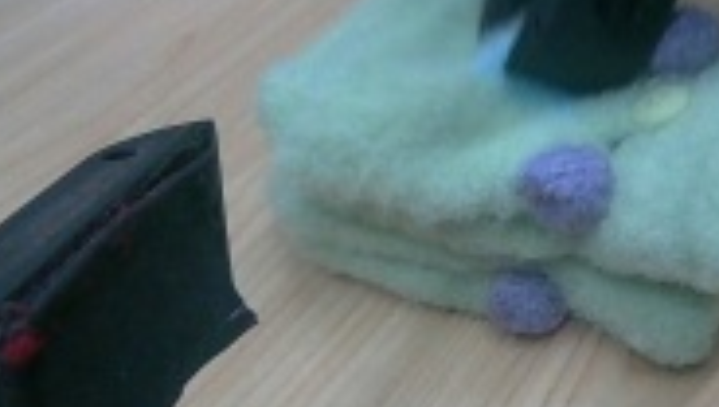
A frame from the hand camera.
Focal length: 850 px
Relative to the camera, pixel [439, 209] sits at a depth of 150 mm.
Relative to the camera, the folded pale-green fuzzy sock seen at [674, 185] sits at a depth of 133 mm.
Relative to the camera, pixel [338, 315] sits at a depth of 186 mm.
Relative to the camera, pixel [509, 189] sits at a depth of 143 mm.
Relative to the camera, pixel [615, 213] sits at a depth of 136 mm.
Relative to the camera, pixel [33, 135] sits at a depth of 304 mm.
